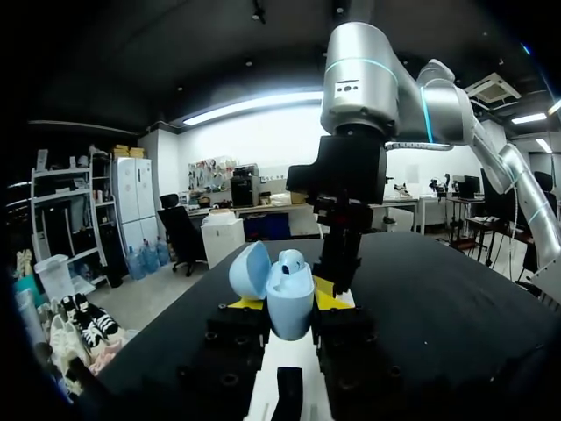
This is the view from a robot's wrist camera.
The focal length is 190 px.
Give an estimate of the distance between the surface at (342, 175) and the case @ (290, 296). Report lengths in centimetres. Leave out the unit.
13.1
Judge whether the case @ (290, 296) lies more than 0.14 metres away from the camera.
nope
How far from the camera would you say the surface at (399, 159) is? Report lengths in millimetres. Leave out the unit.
2697
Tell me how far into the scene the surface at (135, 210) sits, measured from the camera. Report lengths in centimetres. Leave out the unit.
222.2
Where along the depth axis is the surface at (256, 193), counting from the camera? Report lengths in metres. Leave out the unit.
2.754
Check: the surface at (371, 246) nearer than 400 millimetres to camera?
nope
